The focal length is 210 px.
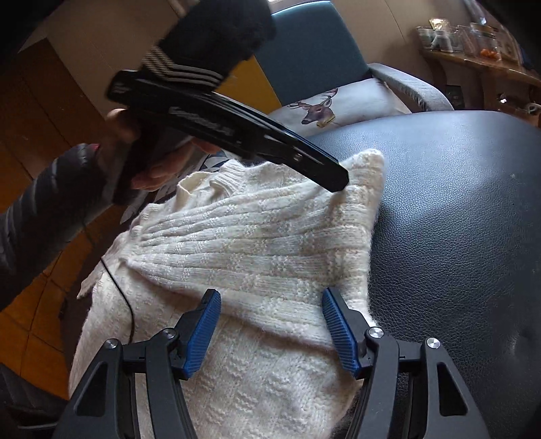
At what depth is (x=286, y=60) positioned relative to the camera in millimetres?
567

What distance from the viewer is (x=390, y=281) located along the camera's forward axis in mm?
108

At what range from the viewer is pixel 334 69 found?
0.544 metres

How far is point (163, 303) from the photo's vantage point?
17.1cm

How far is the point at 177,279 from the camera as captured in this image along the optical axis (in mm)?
174

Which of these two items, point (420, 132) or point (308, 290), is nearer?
point (308, 290)

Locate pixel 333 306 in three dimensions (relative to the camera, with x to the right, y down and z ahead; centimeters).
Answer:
(3.2, 3.5, 9.6)

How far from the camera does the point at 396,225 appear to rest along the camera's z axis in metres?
0.127

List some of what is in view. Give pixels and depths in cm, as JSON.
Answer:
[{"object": "white sweater", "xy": [257, 242], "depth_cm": 16.0}]

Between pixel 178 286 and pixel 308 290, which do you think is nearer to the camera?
pixel 308 290

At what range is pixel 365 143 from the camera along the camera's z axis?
20.6 cm

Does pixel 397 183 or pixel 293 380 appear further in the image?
pixel 397 183

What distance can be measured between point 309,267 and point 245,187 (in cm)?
13.0

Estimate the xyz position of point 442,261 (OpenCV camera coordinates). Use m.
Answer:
(0.105, 0.016, 0.094)

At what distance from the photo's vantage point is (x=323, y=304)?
0.109 meters

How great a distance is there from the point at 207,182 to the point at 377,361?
293 mm

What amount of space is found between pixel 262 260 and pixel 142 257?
7.07 inches

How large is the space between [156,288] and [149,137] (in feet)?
0.492
